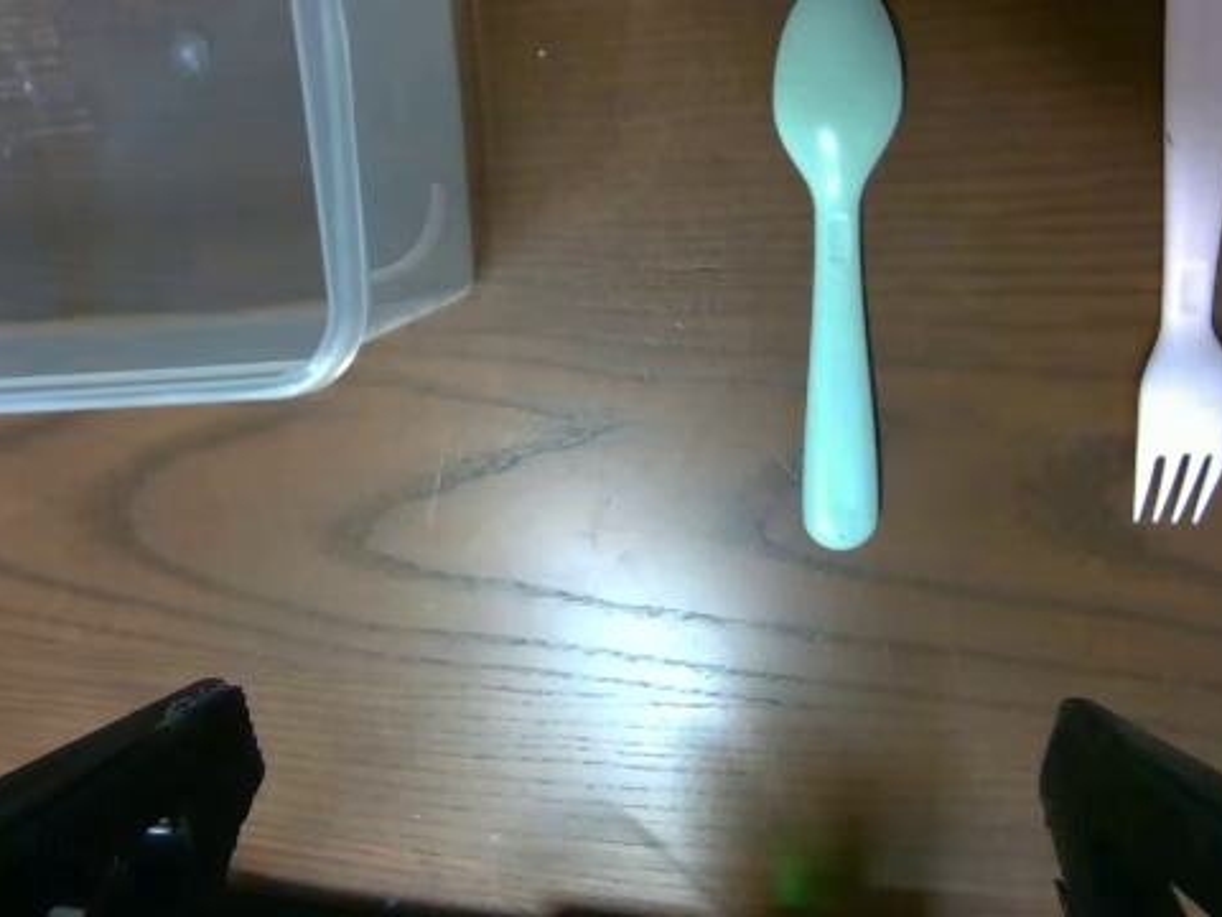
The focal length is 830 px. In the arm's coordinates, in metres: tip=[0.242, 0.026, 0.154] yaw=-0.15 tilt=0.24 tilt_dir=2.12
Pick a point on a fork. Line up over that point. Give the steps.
Fork: at (1190, 406)
Going straight down, the gripper lands at: (724, 438)
Gap right in the image ≈ 0.126 m
Gap up in the image ≈ 0.016 m
Image right, in the arm's axes = (cos(yaw), sin(yaw)) = (cos(-0.15), sin(-0.15)) = (0.989, -0.149)
Image up, in the arm's axes = (-sin(yaw), cos(yaw)) = (0.149, 0.989)
Move = gap right × image right + gap up × image up = 0.126 × (0.989, -0.149) + 0.016 × (0.149, 0.989) = (0.127, -0.003) m
Goal = tip + move = (0.242, 0.026) + (0.127, -0.003) = (0.369, 0.023) m
Length of the move = √(0.127² + (-0.003)²) = 0.127 m
Lined up to begin with (within 0.02 m)? 0.127 ≥ 0.02, so no
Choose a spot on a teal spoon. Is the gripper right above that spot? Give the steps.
Teal spoon: at (838, 75)
Going straight down, the gripper lands at: (724, 438)
Gap right in the image ≈ 0.028 m
Gap up in the image ≈ 0.101 m
Image right, in the arm's axes = (cos(yaw), sin(yaw)) = (cos(-0.15), sin(-0.15)) = (0.989, -0.149)
Image up, in the arm's axes = (-sin(yaw), cos(yaw)) = (0.149, 0.989)
Move = gap right × image right + gap up × image up = 0.028 × (0.989, -0.149) + 0.101 × (0.149, 0.989) = (0.043, 0.096) m
Goal = tip + move = (0.242, 0.026) + (0.043, 0.096) = (0.285, 0.122) m
Length of the move = √(0.043² + 0.096²) = 0.105 m
Lined up (within 0.02 m)? 0.105 ≥ 0.02, so no
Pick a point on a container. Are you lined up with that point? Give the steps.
Container: at (148, 179)
Going straight down, the gripper lands at: (724, 438)
Gap right in the image ≈ -0.188 m
Gap up in the image ≈ 0.079 m
Image right, in the arm's axes = (cos(yaw), sin(yaw)) = (cos(-0.15), sin(-0.15)) = (0.989, -0.149)
Image up, in the arm's axes = (-sin(yaw), cos(yaw)) = (0.149, 0.989)
Move = gap right × image right + gap up × image up = -0.188 × (0.989, -0.149) + 0.079 × (0.149, 0.989) = (-0.174, 0.106) m
Goal = tip + move = (0.242, 0.026) + (-0.174, 0.106) = (0.068, 0.132) m
Length of the move = √((-0.174)² + 0.106²) = 0.204 m
Lined up (within 0.02 m)? 0.204 ≥ 0.02, so no
